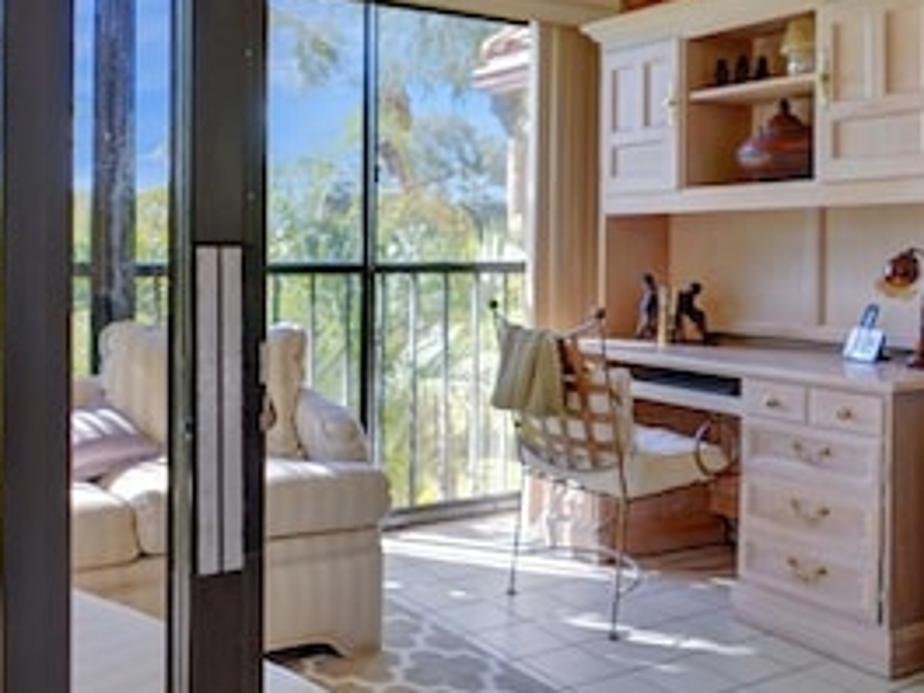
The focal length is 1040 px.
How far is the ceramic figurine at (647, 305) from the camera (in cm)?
445.1
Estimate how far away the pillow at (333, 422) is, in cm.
329.5
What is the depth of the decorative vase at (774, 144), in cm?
379.9
